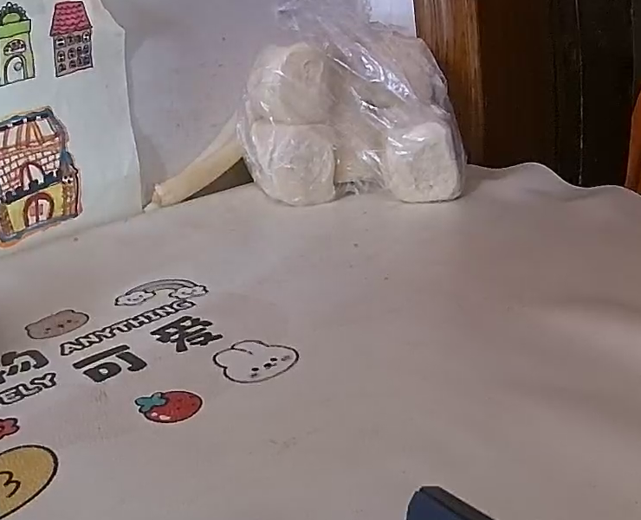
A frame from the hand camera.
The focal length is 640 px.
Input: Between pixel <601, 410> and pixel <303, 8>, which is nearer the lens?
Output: Pixel <601, 410>
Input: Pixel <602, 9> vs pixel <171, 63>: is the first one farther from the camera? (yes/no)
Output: Yes
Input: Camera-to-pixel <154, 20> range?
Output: 0.540 m
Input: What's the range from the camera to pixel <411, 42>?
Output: 0.594 m
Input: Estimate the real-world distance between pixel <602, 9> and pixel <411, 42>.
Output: 0.411 m
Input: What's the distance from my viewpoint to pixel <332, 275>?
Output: 0.418 m
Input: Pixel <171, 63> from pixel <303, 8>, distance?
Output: 0.131 m
